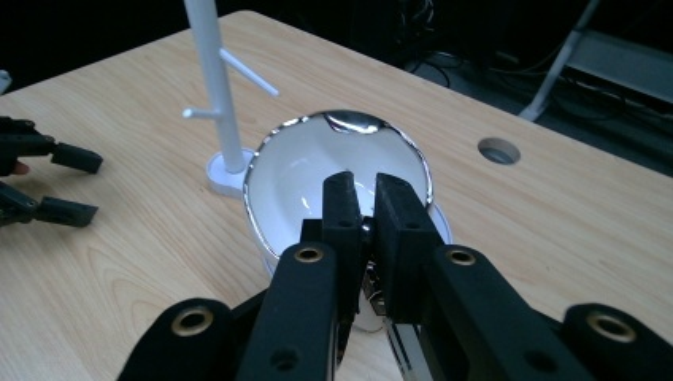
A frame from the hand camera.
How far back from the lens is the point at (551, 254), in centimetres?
About 31 cm.
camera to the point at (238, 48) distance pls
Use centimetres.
Looks like 56 cm.
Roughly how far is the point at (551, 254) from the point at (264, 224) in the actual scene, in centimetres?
It's about 26 cm.
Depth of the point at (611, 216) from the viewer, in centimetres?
About 34 cm.
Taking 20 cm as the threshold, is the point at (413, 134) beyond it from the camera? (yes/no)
Yes
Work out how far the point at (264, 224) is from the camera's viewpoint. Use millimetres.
256 mm, roughly.
